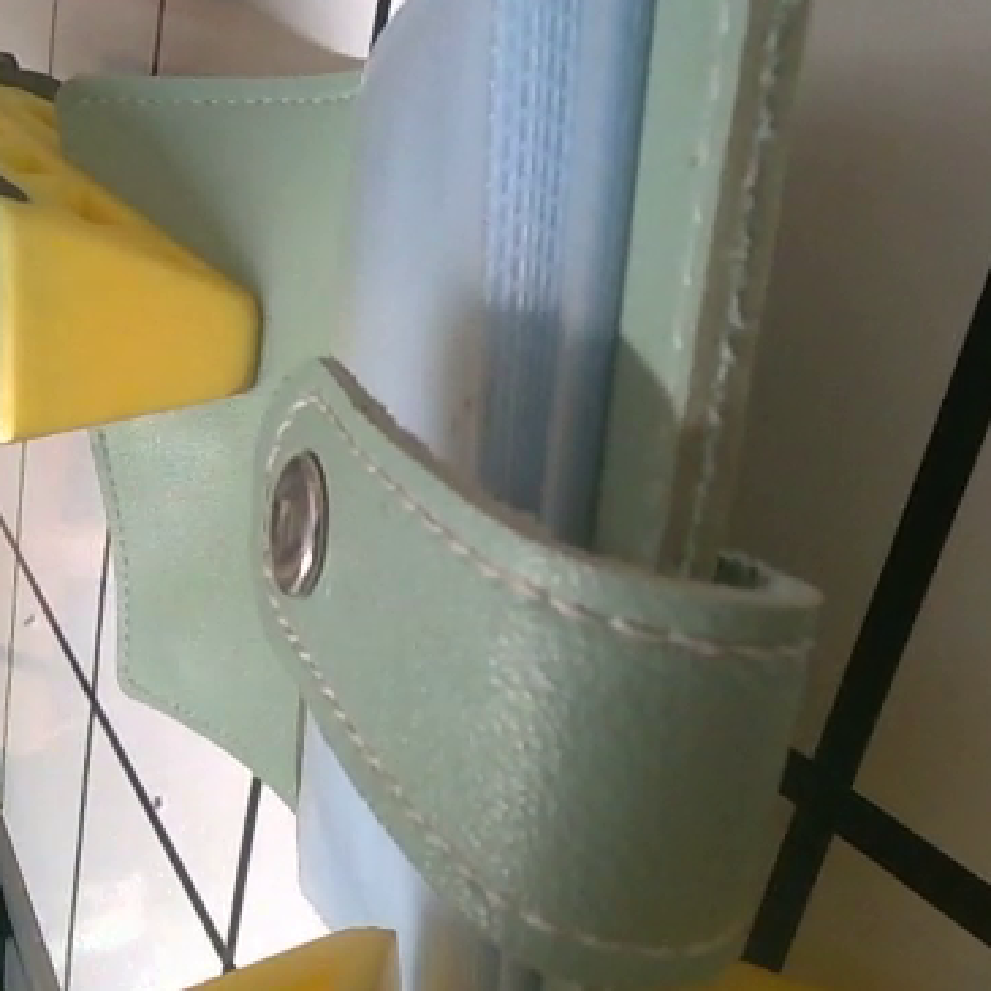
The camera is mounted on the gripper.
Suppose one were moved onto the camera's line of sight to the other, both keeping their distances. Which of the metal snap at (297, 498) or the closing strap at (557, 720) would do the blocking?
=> The closing strap.
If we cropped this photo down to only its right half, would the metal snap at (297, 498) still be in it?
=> No.
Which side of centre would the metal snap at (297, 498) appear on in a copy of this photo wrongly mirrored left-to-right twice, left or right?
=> Left.
